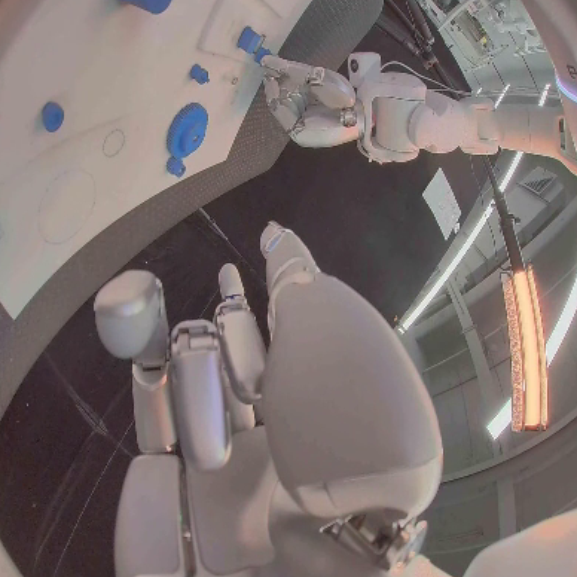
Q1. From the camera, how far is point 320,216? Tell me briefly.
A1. Looks like 1.016 metres.

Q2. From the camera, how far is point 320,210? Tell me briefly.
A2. Looks like 1.008 metres.

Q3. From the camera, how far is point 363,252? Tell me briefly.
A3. Looks like 1.065 metres.

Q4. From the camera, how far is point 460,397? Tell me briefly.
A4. Looks like 2.039 metres.

